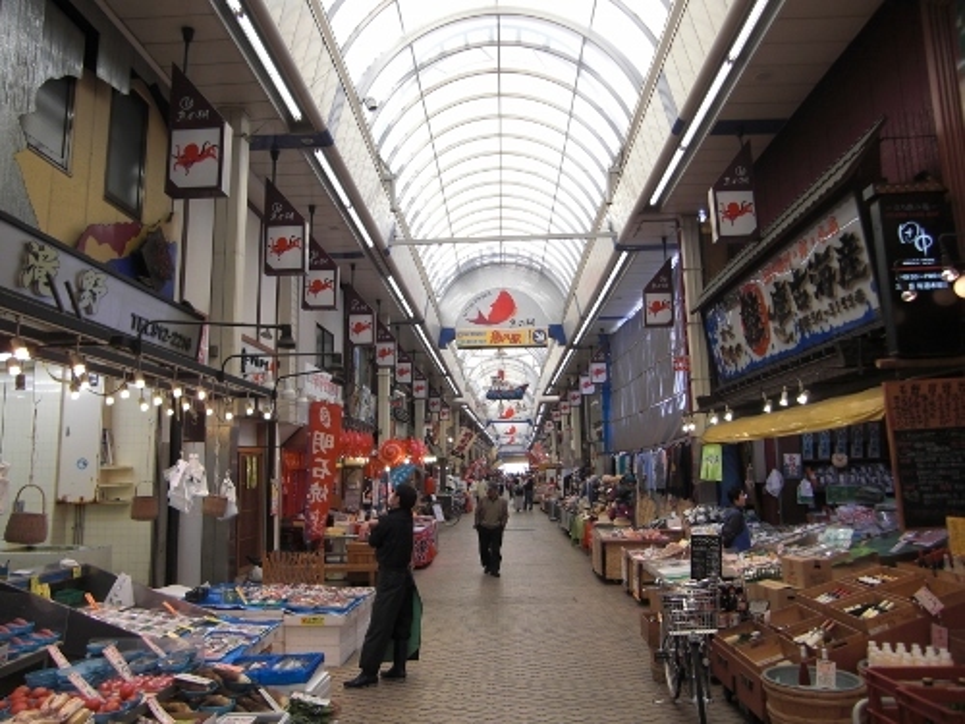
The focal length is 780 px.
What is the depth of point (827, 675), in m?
4.345
